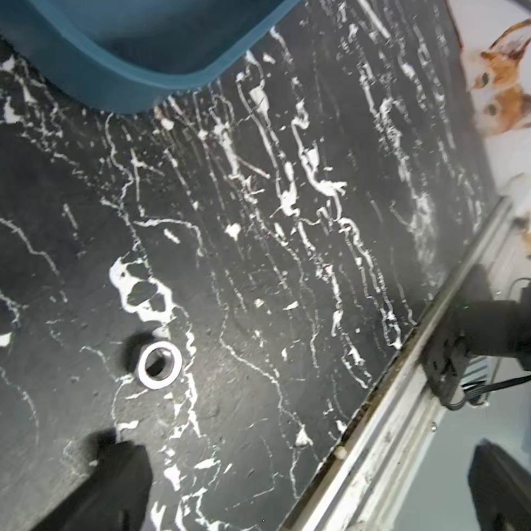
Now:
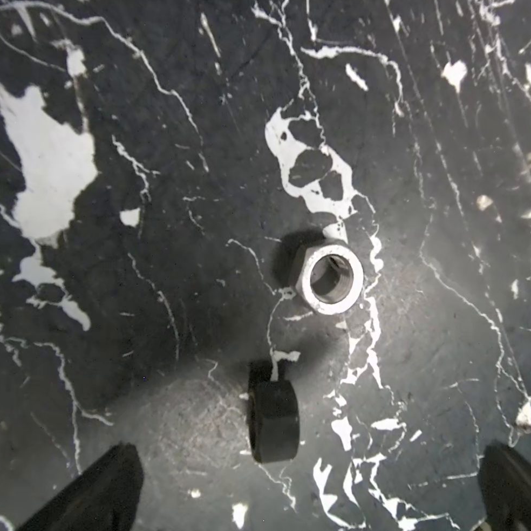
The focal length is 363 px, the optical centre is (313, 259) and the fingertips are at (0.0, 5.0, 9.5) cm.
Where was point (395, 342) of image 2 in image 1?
[208, 402]
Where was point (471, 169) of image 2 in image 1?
[249, 284]
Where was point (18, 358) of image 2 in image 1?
out of view
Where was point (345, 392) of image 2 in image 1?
[173, 445]
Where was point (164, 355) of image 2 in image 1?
[26, 442]
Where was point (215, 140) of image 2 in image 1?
[72, 281]
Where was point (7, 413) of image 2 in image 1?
out of view
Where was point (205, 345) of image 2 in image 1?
[61, 428]
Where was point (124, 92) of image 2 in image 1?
[3, 254]
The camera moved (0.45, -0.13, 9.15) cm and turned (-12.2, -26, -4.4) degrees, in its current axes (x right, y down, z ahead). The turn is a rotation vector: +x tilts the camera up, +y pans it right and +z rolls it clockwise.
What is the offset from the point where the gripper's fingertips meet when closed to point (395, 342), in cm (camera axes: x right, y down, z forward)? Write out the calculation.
Same point in image 1: (208, 402)
Lens distortion: small, but non-square pixels can throw off triangulation
Depth: about 15.0 cm
Right of the camera: about 3.4 cm
Down from the camera: about 3.2 cm
Offset = (right, down, depth) - fingertips = (3.4, 3.2, 15.0) - (0.0, 5.0, 9.5) = (3.4, -1.8, 5.5) cm
Between the fingers? no
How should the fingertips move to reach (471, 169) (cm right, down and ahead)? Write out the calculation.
Same point in image 1: (249, 284)
Lens distortion: small
Corrected for the turn = (249, 284) rotated by (12.2, 26, 4.4) degrees = (419, 206)
Parallax in x = 419 - 471 = -52 px
Pixels from centre = 419 - 313 = 106 px
Depth = (focal length * move right - pixels from centre * move ahead) / parallax = (363 * 0.45 - 106 * 9.15) / (-52) = (163.35 - 969.9) / (-52) = -806.55 / (-52) = 15.5 cm
Right of the camera: about 6.8 cm
Down from the camera: about -3.6 cm
Offset = (right, down, depth) - fingertips = (6.8, -3.6, 15.5) - (0.0, 5.0, 9.5) = (6.8, -8.6, 6.0) cm
Between the fingers? no
